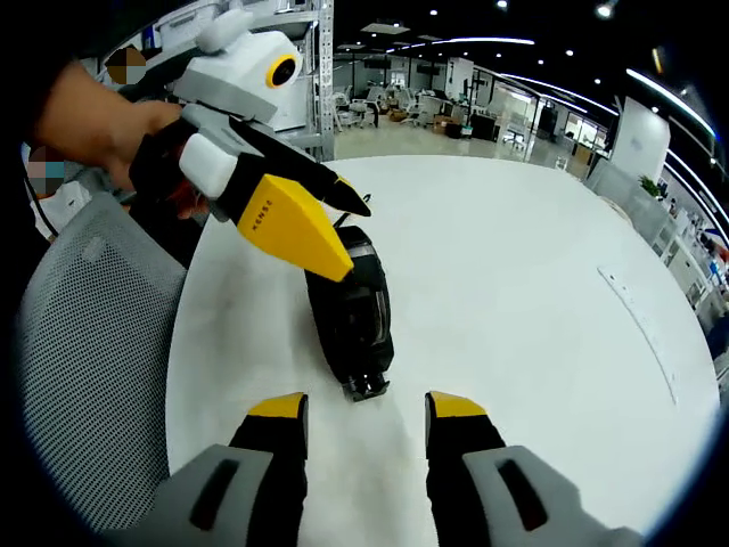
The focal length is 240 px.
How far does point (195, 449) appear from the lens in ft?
0.37

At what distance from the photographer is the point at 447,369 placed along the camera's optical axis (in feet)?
0.56

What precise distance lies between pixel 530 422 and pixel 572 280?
21.3cm

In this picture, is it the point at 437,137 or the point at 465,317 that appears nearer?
the point at 465,317

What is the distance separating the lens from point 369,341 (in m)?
0.14

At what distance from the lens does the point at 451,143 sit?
3463 millimetres

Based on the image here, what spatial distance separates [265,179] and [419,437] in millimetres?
171

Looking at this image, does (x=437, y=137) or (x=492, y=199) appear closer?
(x=492, y=199)

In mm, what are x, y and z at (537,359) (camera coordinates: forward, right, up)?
(170, 152, -70)

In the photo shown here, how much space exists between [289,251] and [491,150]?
4.59m

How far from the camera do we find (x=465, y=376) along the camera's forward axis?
0.17 m

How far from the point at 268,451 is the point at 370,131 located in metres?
4.55

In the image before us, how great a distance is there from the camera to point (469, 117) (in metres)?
3.54

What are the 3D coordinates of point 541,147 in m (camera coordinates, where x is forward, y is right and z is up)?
(3.652, 3.810, 2.955)

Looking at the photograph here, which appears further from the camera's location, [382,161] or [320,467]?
[382,161]

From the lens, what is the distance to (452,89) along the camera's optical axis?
3.78 meters

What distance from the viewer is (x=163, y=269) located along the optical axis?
0.21 m
